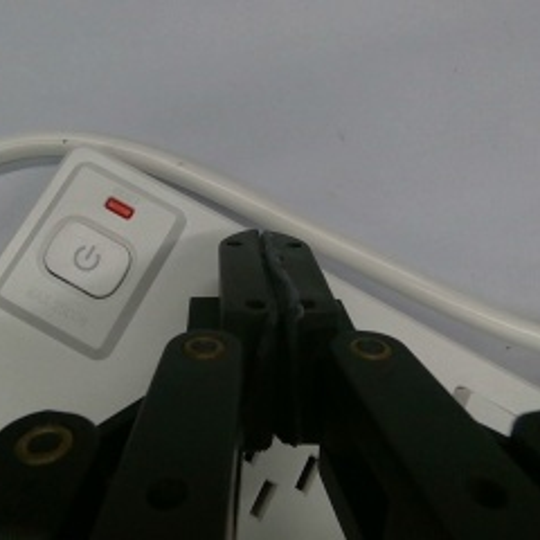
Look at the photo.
To centre the power button @ (86, 259) in the photo, should the power button @ (86, 259) be slid left or right, as seen from the camera?
Answer:
right
If you covered the left half of this photo with your hand, would most of the power button @ (86, 259) still be visible?
Answer:
no
